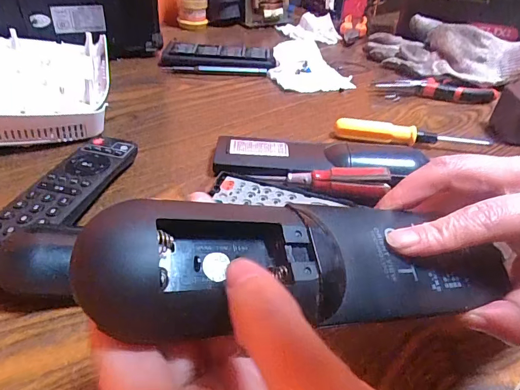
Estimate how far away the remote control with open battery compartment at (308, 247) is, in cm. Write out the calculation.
Edge pixels: (69, 272), (506, 272)
Actual size parallel to the image plane ≈ 17.3 cm
Size in the image = 506 − 69 = 437 px
Focal length ≈ 390 px
Distance from the camera = focal length × actual size / size in the image = 390 × 17.3 / 437 = 15.4 cm
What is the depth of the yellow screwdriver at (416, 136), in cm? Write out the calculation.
Edge pixels: (334, 126), (493, 144)
Actual size parallel to the image plane ≈ 16.9 cm
Size in the image = √((493 − 334)² + (144 − 126)²) = 160 px
Distance from the camera = focal length × actual size / size in the image = 390 × 16.9 / 160 = 41.2 cm
